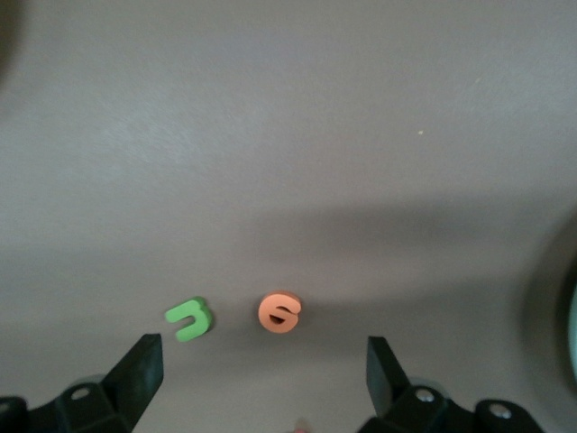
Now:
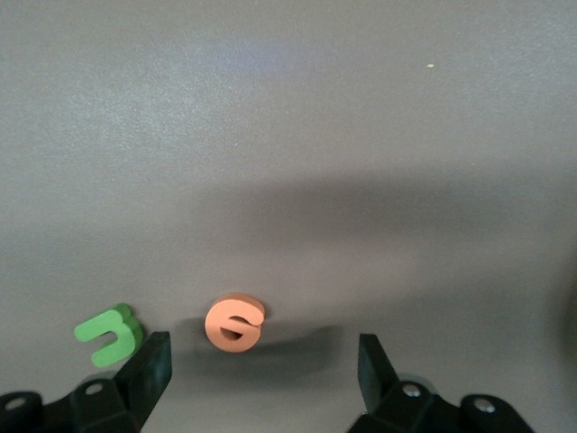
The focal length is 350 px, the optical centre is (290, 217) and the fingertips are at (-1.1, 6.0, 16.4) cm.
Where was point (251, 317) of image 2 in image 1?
[291, 307]
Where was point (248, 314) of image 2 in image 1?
[289, 305]
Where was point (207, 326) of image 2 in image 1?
[260, 313]
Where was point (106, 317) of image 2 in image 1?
[188, 305]
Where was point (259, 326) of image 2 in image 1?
[297, 314]
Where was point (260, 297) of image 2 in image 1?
[298, 293]
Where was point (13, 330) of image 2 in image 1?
[121, 313]
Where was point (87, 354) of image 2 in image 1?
[173, 331]
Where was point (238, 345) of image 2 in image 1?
[282, 327]
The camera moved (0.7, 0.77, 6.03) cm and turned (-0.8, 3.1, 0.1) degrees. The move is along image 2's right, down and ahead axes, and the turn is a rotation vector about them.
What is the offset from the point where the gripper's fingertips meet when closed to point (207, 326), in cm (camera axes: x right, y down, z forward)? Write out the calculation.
Match in image 1: (260, 313)
Lens distortion: small
With the camera's turn undone = (260, 313) rotated by (0.8, -3.1, -0.1) degrees = (241, 308)
Shift in x = 241 - 207 = 34 px
Pixels from centre = 241 - 290 = -49 px
Depth = (focal length * move right - pixels from centre * move ahead) / shift = (350 * 0.7 - (-49) * 6.03) / 34 = (245 - (-295.47)) / 34 = 540.47 / 34 = 15.9 cm
Right of the camera = (x - centre x) * depth / focal length = (207 - 290) * 15.9 / 350 = -3.8 cm
Down from the camera = (y - centre y) * depth / focal length = (326 - 217) * 15.9 / 350 = 5.0 cm
From the fingertips = (right, down, depth) - fingertips = (-3.8, 5.0, 15.9) - (-1.1, 6.0, 16.4) = (-2.7, -1.0, -0.5) cm
Between the fingers? maybe
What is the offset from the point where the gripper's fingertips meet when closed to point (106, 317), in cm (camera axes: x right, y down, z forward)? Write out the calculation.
Match in image 1: (188, 305)
Lens distortion: small
With the camera's turn undone = (188, 305) rotated by (0.8, -3.1, -0.1) degrees = (168, 302)
Shift in x = 168 - 106 = 62 px
Pixels from centre = 168 - 290 = -122 px
Depth = (focal length * move right - pixels from centre * move ahead) / shift = (350 * 0.7 - (-122) * 6.03) / 62 = (245 - (-735.66)) / 62 = 980.66 / 62 = 15.8 cm
Right of the camera = (x - centre x) * depth / focal length = (106 - 290) * 15.8 / 350 = -8.3 cm
Down from the camera = (y - centre y) * depth / focal length = (317 - 217) * 15.8 / 350 = 4.5 cm
From the fingertips = (right, down, depth) - fingertips = (-8.3, 4.5, 15.8) - (-1.1, 6.0, 16.4) = (-7.2, -1.5, -0.6) cm
Between the fingers? no
